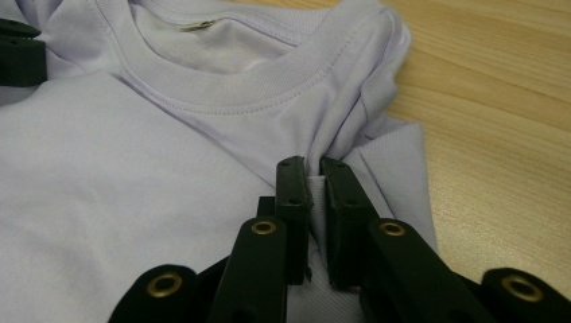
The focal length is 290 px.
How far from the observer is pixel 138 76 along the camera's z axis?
140 millimetres

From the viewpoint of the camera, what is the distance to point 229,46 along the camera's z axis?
139mm

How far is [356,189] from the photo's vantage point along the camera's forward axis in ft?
0.26

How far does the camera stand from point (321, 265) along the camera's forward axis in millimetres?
85

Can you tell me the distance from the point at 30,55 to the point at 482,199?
20.0 centimetres

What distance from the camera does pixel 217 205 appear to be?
97mm

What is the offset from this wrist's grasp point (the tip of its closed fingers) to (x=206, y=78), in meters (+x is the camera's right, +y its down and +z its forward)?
(-0.043, -0.043, 0.016)

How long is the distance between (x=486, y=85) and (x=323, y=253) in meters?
0.10

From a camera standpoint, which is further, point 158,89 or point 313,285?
point 158,89

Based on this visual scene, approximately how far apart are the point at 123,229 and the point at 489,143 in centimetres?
13.9

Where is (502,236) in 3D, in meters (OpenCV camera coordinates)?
(0.076, 0.026, 0.102)

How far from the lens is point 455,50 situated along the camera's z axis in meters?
0.13

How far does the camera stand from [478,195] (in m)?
0.11

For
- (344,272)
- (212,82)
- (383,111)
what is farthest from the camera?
(212,82)

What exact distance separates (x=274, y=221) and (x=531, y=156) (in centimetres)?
10.6

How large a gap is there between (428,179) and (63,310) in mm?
125

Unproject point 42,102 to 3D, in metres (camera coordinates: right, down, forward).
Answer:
(-0.113, -0.027, 0.135)

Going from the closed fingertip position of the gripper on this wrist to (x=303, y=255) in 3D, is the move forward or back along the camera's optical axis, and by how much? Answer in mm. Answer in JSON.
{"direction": "back", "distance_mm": 37}

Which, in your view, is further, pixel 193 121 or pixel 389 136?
pixel 193 121

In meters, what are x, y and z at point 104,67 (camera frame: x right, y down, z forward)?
(-0.095, -0.049, 0.152)

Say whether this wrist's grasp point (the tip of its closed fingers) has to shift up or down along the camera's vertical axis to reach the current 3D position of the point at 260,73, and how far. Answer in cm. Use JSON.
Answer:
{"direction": "up", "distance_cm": 4.4}

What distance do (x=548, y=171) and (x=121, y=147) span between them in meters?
0.16

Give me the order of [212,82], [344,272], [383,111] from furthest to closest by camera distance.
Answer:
[212,82] → [383,111] → [344,272]

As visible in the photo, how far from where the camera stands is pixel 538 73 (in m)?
0.12

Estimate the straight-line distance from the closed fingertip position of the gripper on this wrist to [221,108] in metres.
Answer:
0.04

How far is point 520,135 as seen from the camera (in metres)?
0.11

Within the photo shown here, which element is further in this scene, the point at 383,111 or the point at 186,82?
the point at 186,82
